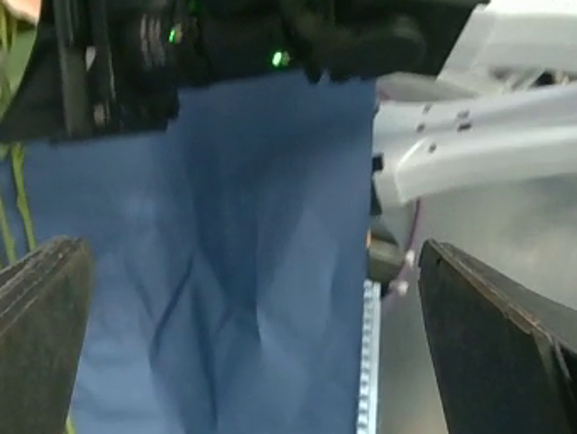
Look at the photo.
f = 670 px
The camera sees the point at (227, 377) at a depth of 47 cm.
Between the point at (428, 404) and the point at (278, 65), the one that lies farther from the camera is the point at (428, 404).
From the lens, the point at (366, 197) is about 45 cm away.
The distance between the lens and the point at (36, 17) is 55 cm.
The point at (352, 2) lies at roughly 31 cm from the camera.
The distance from the camera to the point at (93, 197) comes out to 53 cm.
The distance from the point at (366, 197) to the point at (93, 197) is 22 cm.
